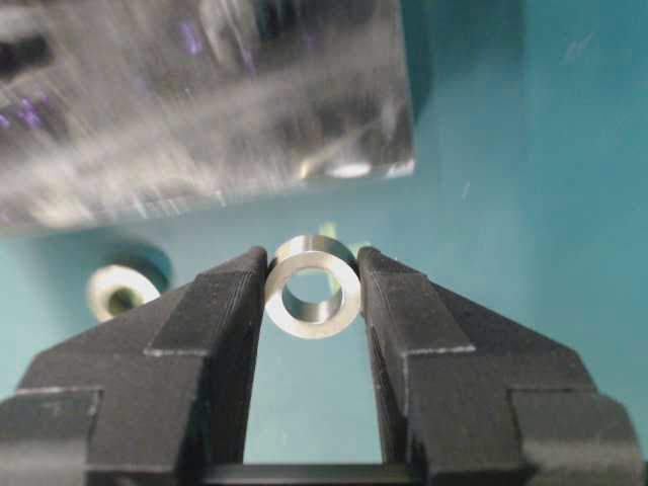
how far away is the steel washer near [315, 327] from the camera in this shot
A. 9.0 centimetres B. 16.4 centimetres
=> B
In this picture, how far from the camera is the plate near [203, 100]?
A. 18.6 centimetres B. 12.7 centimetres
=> A
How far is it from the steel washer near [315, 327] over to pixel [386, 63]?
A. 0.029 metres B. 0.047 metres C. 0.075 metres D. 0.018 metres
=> C
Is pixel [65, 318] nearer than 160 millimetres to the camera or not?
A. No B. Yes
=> A
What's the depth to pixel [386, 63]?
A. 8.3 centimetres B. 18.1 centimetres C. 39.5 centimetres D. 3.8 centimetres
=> B
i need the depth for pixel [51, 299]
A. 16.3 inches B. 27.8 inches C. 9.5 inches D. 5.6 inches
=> C
